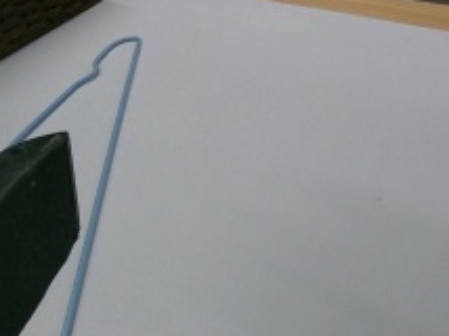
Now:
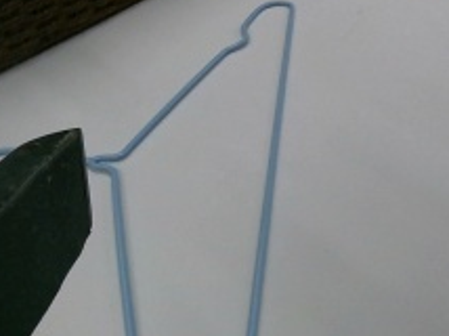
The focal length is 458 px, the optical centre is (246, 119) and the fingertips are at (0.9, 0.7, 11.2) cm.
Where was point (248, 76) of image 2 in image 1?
[95, 101]
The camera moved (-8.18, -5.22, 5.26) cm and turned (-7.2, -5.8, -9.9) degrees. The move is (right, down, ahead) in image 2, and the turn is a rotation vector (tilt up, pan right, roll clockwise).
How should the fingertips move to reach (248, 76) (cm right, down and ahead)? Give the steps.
In image 1: (95, 101)
Lens distortion: small
Without the rotation = (95, 101) rotated by (7.2, 5.8, 9.9) degrees = (153, 23)
Disparity in x = 153 - 248 = -95 px
Pixels from centre = 153 - 246 = -93 px
Depth = (focal length × move right - pixels from centre × move ahead) / disparity = (458 × (-8.18) - (-93) × 5.26) / (-95) = (-3746.44 - (-489.18)) / (-95) = -3257.26 / (-95) = 34.3 cm
Right of the camera = (x - centre x) × depth / focal length = (248 - 246) × 34.3 / 458 = 0.1 cm
Down from the camera = (y - centre y) × depth / focal length = (76 - 119) × 34.3 / 458 = -3.2 cm
From the fingertips = (right, down, depth) - fingertips = (0.1, -3.2, 34.3) - (0.9, 0.7, 11.2) = (-0.8, -3.9, 23.1) cm
Between the fingers? no
